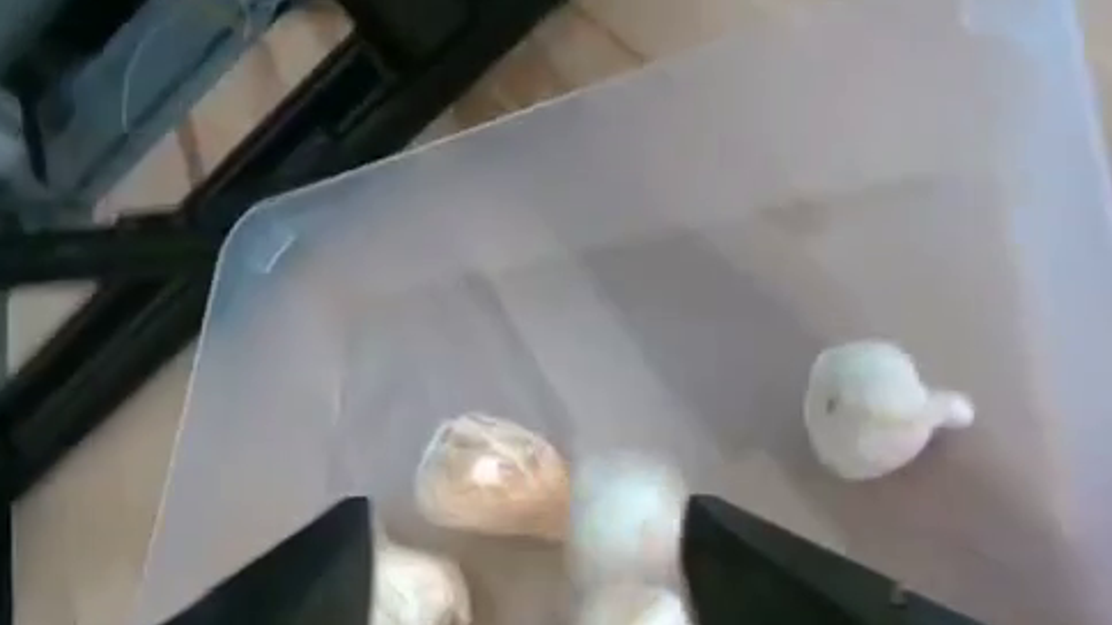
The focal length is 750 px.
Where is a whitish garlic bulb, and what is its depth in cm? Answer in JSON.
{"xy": [876, 414], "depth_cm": 17.9}
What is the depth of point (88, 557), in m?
0.387
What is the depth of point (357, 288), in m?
0.312
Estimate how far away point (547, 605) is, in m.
0.234
